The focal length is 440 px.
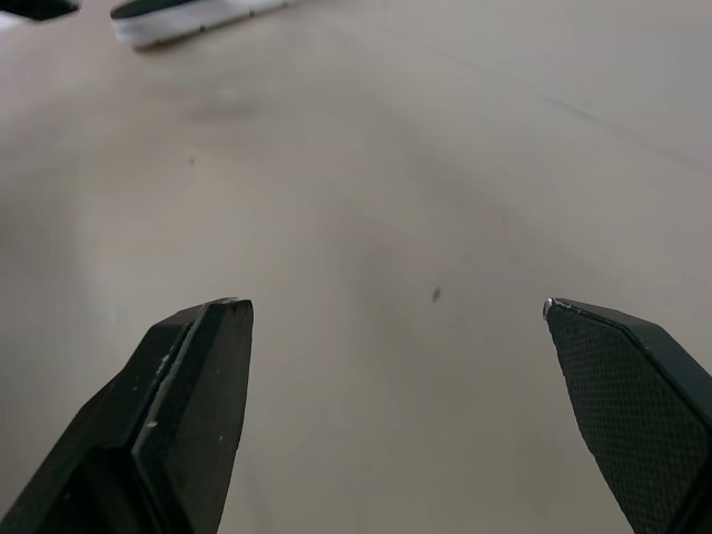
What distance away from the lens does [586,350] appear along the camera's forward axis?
8.5cm

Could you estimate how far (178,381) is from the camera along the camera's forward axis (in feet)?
0.203

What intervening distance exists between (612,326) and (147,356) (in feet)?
0.255

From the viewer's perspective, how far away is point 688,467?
0.194 ft

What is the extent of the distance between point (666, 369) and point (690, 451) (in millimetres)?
11

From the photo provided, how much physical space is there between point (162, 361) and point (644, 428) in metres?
0.075

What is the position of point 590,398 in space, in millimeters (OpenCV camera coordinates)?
(45, 25, 83)

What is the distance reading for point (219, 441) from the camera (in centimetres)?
7.3

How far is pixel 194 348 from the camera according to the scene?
0.068 m

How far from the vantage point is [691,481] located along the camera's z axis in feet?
0.193

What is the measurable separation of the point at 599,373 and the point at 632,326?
1.1 centimetres

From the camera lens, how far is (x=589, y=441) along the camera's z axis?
84 millimetres

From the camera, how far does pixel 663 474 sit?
0.208 feet

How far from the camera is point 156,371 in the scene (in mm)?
63

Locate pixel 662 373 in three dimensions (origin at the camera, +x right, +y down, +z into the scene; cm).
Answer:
(4.6, 1.6, 6.5)

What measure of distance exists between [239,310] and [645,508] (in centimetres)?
7.7

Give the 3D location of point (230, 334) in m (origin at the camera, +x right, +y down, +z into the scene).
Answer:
(-0.024, 0.012, 0.081)
